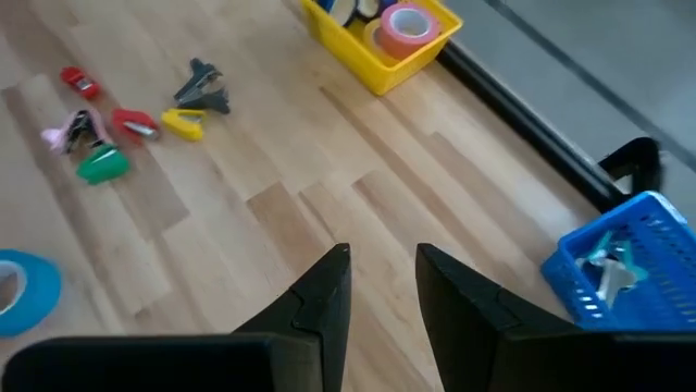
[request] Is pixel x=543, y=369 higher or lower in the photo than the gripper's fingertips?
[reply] Pixel x=543, y=369 is lower in the photo.
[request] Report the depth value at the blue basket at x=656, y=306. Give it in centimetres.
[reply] Approximately 31.6 cm.
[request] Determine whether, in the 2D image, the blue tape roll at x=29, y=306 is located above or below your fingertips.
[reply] In the 2D image, the blue tape roll at x=29, y=306 is below the fingertips.
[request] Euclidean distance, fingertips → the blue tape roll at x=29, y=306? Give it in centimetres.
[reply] The gap is 29.9 cm.
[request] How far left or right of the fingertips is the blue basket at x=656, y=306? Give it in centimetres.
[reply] Roughly 26.3 cm to the right for the blue basket at x=656, y=306.
